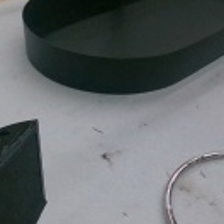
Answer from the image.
**Depth estimate for the spot at pixel (88,133), please. Report lengths in cm. Digits only.**
24.1

**how far away is the spot at pixel (209,102) from the camera in this shot
Report lengths in cm. Digits only.**
27.3

**What's the depth of the spot at pixel (195,133) in this frame? Report lengths in cm. Digits only.**
24.3

**Work out which of the spot at pixel (197,146) and the spot at pixel (85,200) is closer to the camera.**
spot at pixel (85,200)

**what is distance between the spot at pixel (209,102) and the spot at pixel (73,136)
Report lengths in cm. Digits only.**
10.6

